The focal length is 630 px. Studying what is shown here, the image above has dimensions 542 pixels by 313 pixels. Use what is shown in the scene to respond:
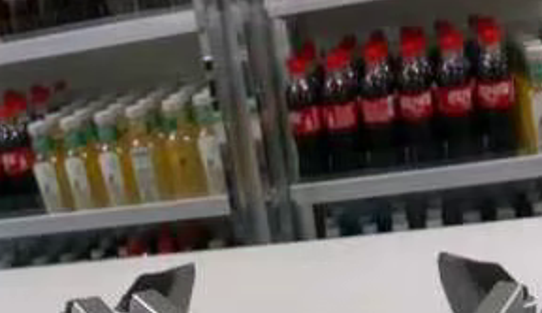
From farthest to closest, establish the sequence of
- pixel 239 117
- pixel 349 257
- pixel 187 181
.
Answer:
1. pixel 187 181
2. pixel 239 117
3. pixel 349 257

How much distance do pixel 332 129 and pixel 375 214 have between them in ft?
0.930

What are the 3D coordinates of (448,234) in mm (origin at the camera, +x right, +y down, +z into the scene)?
(193, 84, 669)

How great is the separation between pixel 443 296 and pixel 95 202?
0.915 m

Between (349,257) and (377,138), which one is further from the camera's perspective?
(377,138)

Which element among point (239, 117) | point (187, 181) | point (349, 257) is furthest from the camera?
point (187, 181)

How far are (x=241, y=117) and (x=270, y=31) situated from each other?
0.637ft

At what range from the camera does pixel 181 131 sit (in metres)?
1.252

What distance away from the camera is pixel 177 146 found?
125.0 centimetres

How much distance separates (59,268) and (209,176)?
478 millimetres

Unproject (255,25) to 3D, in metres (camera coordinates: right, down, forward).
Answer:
(-0.028, -0.242, 1.152)

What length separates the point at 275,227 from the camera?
117.9cm

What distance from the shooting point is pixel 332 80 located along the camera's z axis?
116.2 cm

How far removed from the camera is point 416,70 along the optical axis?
1.126 meters

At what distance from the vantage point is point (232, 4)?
1.070 m

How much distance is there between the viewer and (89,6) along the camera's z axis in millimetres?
1273

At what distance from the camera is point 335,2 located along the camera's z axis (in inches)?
44.03

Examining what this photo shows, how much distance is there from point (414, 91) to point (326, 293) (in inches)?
24.56

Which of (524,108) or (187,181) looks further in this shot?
(187,181)

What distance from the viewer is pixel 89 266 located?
2.528ft

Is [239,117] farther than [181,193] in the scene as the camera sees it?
No

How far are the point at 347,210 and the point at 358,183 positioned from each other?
8.60 inches

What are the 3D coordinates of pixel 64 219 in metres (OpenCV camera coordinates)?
(-0.419, 0.128, 1.301)
